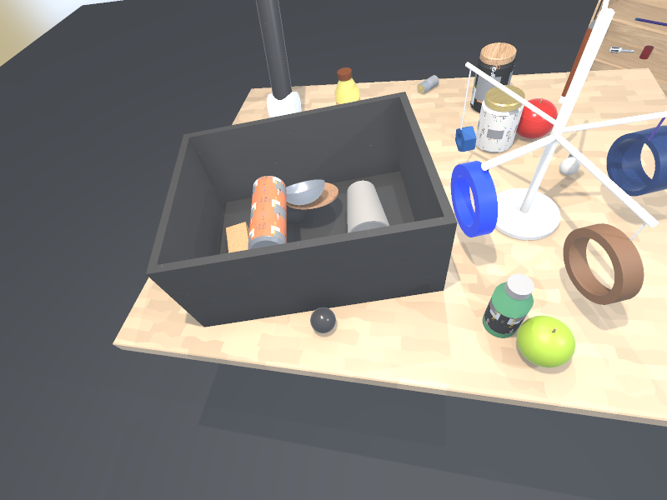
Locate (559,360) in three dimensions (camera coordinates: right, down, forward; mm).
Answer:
(281, 137, 438)

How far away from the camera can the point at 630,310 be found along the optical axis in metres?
0.503

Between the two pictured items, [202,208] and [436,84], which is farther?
[436,84]

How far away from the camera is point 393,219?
662mm

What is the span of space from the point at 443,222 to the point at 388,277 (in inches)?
4.95

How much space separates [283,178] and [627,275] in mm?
569

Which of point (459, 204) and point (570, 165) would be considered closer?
point (459, 204)

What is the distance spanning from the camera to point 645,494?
42.09 inches

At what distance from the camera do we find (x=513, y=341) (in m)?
0.503

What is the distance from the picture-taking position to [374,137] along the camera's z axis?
663 millimetres

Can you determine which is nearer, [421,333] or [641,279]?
[641,279]

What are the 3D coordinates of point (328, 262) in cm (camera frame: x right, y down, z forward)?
(-0.7, 1.7, 47.3)

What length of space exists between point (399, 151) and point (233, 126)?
1.040ft

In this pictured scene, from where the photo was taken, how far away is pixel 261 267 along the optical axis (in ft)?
1.532

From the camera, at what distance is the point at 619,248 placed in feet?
1.315

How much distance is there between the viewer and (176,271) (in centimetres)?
45.7

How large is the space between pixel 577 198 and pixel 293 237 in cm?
51.9
